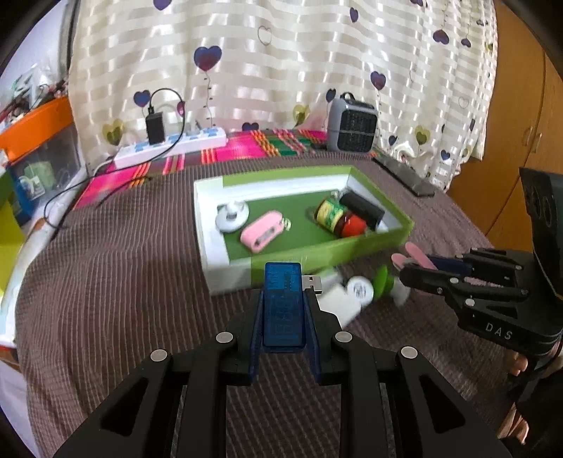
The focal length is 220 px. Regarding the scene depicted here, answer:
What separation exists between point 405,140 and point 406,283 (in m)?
0.745

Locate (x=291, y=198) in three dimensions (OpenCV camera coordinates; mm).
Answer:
(15, -56, 294)

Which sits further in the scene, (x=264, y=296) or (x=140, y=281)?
(x=140, y=281)

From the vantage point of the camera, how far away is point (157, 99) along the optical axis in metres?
0.373

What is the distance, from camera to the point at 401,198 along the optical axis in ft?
1.126

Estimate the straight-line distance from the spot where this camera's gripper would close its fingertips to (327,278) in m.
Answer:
0.078

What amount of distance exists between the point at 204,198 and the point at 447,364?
13.52 inches

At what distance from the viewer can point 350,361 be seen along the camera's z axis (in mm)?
63

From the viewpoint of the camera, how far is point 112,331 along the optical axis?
137 millimetres

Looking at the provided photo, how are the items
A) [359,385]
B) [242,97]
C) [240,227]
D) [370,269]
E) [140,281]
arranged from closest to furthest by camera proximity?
[359,385] → [140,281] → [370,269] → [240,227] → [242,97]

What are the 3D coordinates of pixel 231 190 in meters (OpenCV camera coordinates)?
(-0.065, -0.064, 0.276)

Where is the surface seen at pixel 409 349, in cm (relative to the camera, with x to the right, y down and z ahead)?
(4.9, 4.2, 6.4)

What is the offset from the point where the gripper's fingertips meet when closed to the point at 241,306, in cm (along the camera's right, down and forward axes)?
(-3.3, 2.3, 4.7)

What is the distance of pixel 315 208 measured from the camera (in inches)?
11.17

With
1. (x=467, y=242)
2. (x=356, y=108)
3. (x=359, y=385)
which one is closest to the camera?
(x=359, y=385)

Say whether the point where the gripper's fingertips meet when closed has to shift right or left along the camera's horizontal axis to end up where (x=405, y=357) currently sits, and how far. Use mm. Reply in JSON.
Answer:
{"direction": "right", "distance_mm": 46}

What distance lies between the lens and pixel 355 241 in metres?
0.200

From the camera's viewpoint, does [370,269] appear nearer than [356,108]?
Yes

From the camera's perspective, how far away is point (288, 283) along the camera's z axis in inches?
4.65

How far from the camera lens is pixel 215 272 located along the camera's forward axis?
16.1 cm

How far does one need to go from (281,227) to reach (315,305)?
14.7 centimetres

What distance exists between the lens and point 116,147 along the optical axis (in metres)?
0.401

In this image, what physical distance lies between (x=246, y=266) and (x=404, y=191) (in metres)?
0.351

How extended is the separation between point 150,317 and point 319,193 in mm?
267

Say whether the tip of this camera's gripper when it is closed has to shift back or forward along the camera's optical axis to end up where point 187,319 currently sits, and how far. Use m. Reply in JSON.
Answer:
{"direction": "forward", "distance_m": 0.031}

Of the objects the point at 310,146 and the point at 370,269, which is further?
the point at 310,146

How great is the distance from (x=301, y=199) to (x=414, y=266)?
0.598 ft
